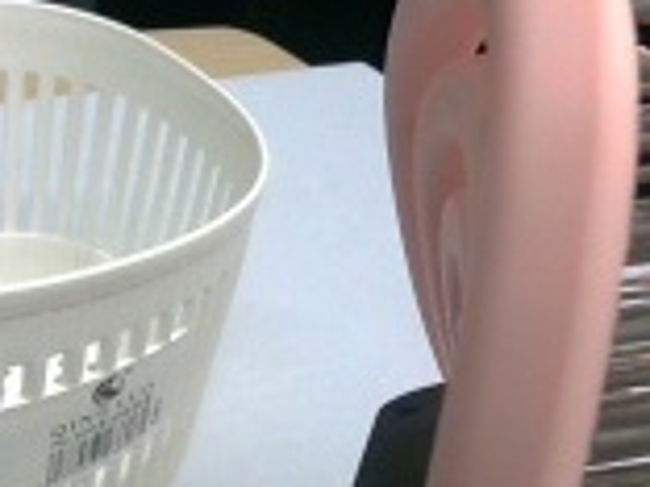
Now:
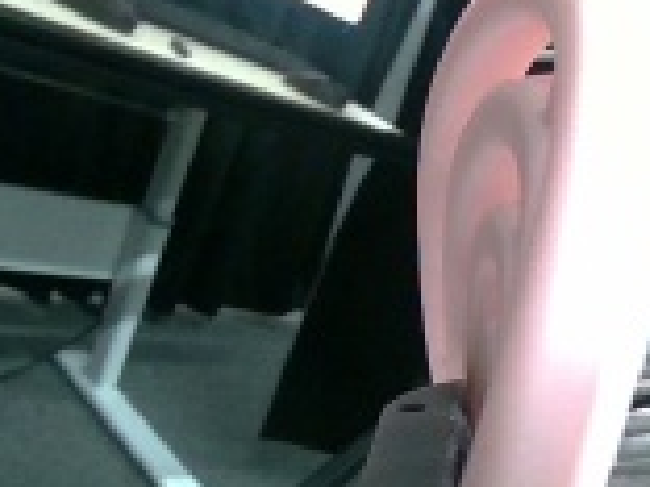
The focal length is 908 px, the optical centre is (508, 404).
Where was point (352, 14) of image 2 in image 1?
out of view
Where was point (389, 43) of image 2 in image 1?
out of view
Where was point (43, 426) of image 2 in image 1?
out of view
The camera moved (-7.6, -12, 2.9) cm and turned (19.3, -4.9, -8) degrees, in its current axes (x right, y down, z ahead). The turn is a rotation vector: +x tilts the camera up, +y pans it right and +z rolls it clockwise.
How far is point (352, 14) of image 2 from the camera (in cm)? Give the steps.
Same point in image 1: out of view, so can't triangulate
Estimated depth ~ 165.7 cm
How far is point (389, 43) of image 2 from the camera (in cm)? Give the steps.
Same point in image 1: out of view, so can't triangulate
Estimated depth ~ 182.6 cm
